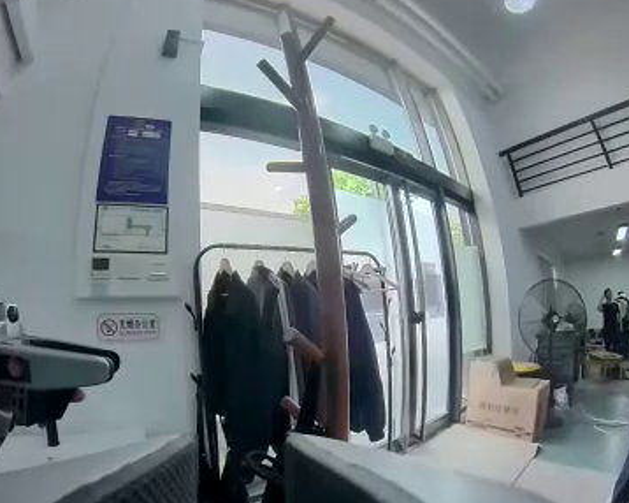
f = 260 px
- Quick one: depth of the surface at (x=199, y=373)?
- Approx. 882 millimetres.
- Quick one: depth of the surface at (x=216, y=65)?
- Approx. 1828 millimetres.
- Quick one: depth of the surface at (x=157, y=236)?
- Approx. 942 millimetres.
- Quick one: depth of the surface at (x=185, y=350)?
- Approx. 901 millimetres.
